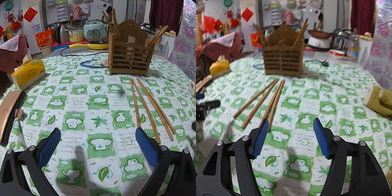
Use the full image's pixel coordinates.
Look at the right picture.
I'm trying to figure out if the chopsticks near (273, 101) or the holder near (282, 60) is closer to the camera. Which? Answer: That's the chopsticks.
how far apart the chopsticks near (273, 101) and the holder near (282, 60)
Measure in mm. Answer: Close to 160 mm.
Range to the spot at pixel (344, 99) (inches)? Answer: The camera is 9 in from the spot at pixel (344, 99).
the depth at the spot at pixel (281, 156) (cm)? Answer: 13 cm, roughly.
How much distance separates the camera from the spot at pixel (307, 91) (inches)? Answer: About 10 in from the camera.
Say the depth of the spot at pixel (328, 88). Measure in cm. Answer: Roughly 28 cm from the viewpoint.
